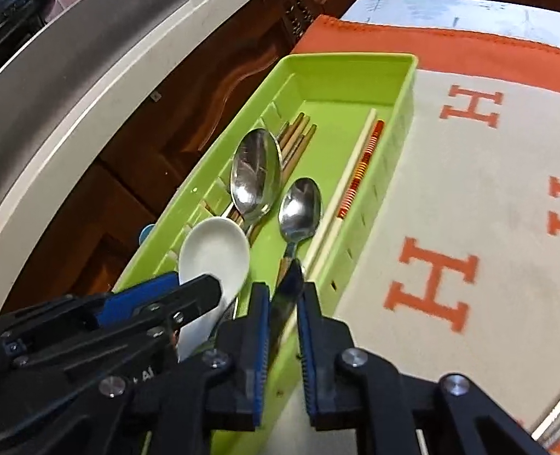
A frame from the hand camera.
**Question:** Determine whether pixel [554, 151] is positioned at a distance of less than 300 millimeters from the camera. Return a boolean.
**Answer:** True

**Question:** Pixel [400, 96] vs pixel [353, 58], which is nearer the lens? Reply in plain English.
**Answer:** Looking at pixel [400, 96] and pixel [353, 58], the camera sits closer to pixel [400, 96].

**Question:** Next: pixel [327, 27] or pixel [385, 251], which is closer to the camera? Reply in plain English.
**Answer:** Between pixel [327, 27] and pixel [385, 251], the lens is nearest to pixel [385, 251].

